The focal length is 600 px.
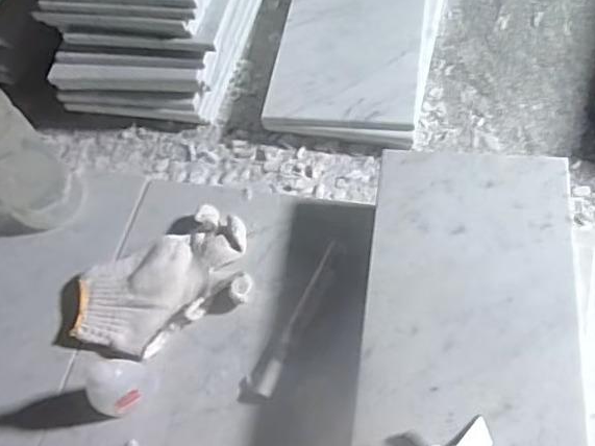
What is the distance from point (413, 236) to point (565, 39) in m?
0.36

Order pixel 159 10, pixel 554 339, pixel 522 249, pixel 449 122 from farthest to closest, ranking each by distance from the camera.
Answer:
1. pixel 449 122
2. pixel 159 10
3. pixel 522 249
4. pixel 554 339

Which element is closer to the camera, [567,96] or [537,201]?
[537,201]

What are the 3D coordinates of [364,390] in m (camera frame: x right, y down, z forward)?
(0.046, 0.114, 0.402)

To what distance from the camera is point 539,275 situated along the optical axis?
0.42 metres

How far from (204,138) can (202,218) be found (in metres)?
0.12

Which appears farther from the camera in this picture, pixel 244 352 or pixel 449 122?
pixel 449 122

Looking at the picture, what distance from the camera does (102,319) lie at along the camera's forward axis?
0.52m

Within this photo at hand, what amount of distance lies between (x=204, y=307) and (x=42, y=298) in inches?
6.01

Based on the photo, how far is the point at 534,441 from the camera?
0.37 m

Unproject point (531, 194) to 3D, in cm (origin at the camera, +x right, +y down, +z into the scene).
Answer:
(18.6, -2.3, 45.7)

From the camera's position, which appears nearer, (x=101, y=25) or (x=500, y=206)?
(x=500, y=206)

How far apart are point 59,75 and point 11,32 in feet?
0.44

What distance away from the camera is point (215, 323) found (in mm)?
517

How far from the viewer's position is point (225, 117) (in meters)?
0.66

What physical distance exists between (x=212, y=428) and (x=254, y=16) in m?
0.49

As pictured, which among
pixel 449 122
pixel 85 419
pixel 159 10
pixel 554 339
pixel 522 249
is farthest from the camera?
pixel 449 122

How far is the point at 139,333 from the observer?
0.52 m

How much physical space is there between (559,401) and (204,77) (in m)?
0.43

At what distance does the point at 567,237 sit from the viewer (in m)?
0.43

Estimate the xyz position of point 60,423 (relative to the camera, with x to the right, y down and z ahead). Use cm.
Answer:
(-19.0, 16.2, 50.1)

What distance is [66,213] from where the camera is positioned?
597 millimetres

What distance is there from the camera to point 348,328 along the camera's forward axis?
47.0 cm
